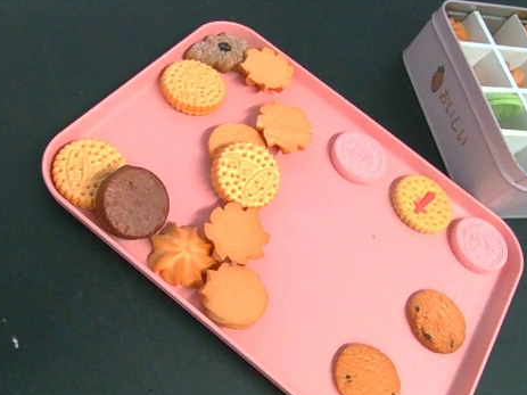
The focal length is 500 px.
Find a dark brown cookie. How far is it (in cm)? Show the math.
Pixel: (131, 194)
Edge pixels: (96, 202), (169, 202)
Size in pixels = 169 - 96 = 73 px
Actual size ≈ 4.4 cm
Depth = focal length × actual size / size in pixels = 500 × 4.4 / 73 = 30.1 cm
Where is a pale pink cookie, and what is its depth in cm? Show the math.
Pixel: (479, 248)
Edge pixels: (456, 223), (500, 267)
Size in pixels = √((500 - 456)² + (267 - 223)²) = 62 px
Actual size ≈ 4.5 cm
Depth = focal length × actual size / size in pixels = 500 × 4.5 / 62 = 36.3 cm
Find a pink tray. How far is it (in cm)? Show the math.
Pixel: (346, 264)
Edge pixels: (125, 83), (478, 377)
Size in pixels = √((478 - 125)² + (377 - 83)²) = 459 px
Actual size ≈ 30.6 cm
Depth = focal length × actual size / size in pixels = 500 × 30.6 / 459 = 33.3 cm
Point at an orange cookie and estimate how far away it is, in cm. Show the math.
Pixel: (231, 293)
Edge pixels: (202, 296), (266, 296)
Size in pixels = 266 - 202 = 64 px
Actual size ≈ 4.0 cm
Depth = focal length × actual size / size in pixels = 500 × 4.0 / 64 = 31.2 cm
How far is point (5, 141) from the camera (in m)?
0.317
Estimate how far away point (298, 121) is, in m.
0.365
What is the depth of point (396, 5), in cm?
48.7
